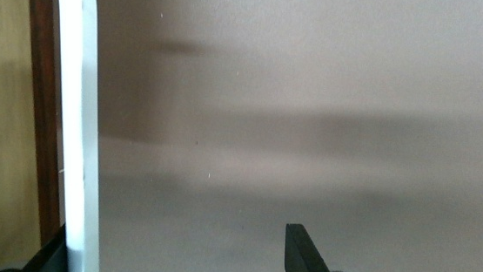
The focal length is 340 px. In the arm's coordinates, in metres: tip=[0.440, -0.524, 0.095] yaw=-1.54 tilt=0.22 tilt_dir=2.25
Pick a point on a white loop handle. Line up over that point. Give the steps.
White loop handle: at (75, 109)
Spot straight below the gripper: (217, 153)
Offset right in the image ≈ -0.023 m
Offset up in the image ≈ 0.072 m
Image right, in the arm's axes = (cos(yaw), sin(yaw)) = (cos(-1.54), sin(-1.54)) = (0.031, -1.000)
Image up, in the arm's axes = (-sin(yaw), cos(yaw)) = (1.000, 0.031)
Move = offset right · image right + offset up · image up = -0.023 · (0.031, -1.000) + 0.072 · (1.000, 0.031) = (0.071, 0.025) m
New position = tip + move = (0.440, -0.524) + (0.071, 0.025) = (0.511, -0.499) m
Distance to move = √(0.071² + 0.025²) = 0.075 m
Lined up to begin with (within 0.02 m)? 0.075 ≥ 0.02, so no
